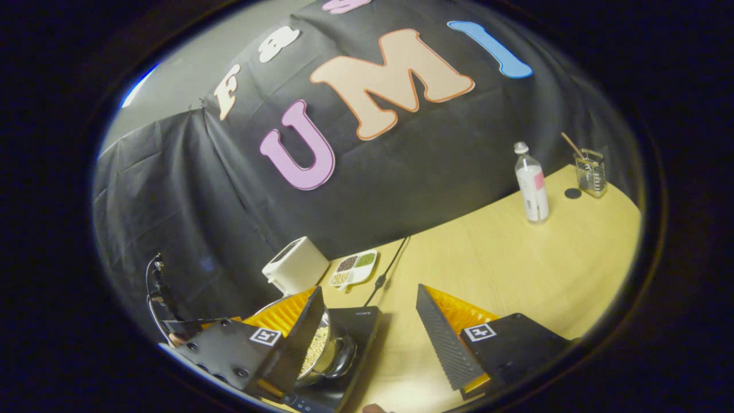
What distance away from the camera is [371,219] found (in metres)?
0.597

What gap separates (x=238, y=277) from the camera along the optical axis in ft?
2.012

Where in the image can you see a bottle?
(531, 183)

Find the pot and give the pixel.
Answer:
(331, 354)

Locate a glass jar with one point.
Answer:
[590,172]

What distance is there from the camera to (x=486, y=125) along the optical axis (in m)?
0.360

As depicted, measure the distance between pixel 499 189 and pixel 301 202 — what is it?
0.658 meters

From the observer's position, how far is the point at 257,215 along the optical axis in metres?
0.723

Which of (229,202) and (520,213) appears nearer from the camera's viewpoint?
(520,213)

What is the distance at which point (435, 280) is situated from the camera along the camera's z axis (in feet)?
1.131

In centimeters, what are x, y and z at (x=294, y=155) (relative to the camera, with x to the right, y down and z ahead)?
(-24.5, -21.0, 55.4)

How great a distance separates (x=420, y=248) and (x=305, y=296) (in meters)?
0.420

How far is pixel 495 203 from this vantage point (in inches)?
17.91

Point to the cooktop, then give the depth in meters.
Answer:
[358, 335], 0.248 meters

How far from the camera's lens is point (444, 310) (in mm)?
98

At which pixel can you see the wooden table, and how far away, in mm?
[504,269], 254 mm

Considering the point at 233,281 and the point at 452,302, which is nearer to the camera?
the point at 452,302

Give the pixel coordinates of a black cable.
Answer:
(390, 267)

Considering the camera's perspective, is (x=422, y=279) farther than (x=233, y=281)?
No

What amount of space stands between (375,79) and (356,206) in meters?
0.437

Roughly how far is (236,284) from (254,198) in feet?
1.449

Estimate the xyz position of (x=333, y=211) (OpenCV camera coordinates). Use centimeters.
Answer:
(-11.8, 0.2, 61.9)

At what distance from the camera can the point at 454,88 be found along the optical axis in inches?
12.98
